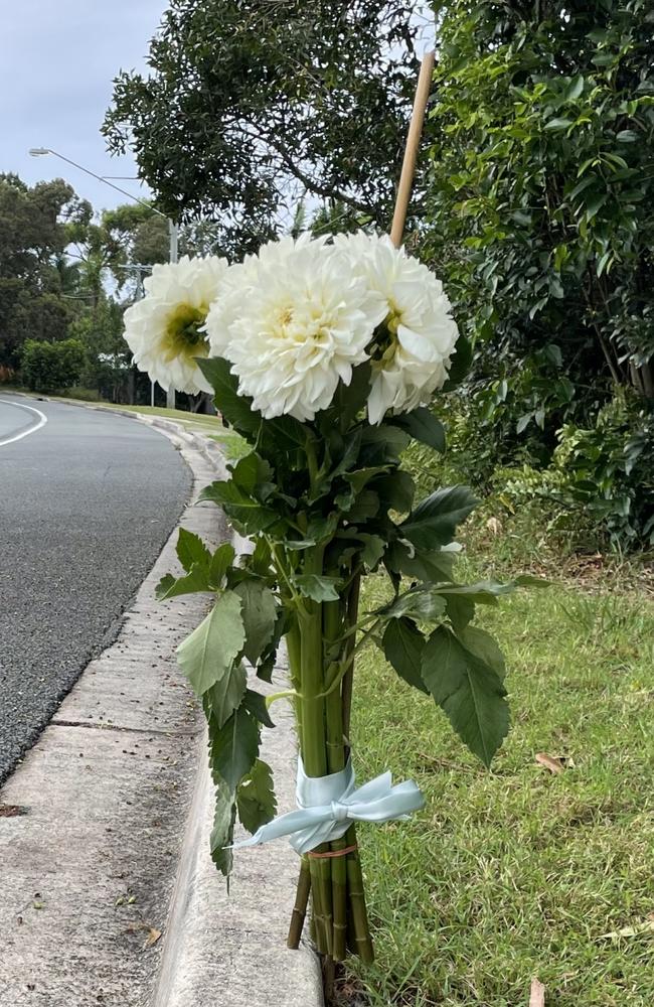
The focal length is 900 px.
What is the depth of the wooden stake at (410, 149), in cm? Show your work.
Edges: (429, 52), (394, 245)
Physical size ~ 32.5 cm
Size in pixels = sqrt((429 - 394)**2 + (245 - 52)**2) = 196 px
Depth = focal length * physical size / size in pixels = 900 * 32.5 / 196 = 149.2 cm
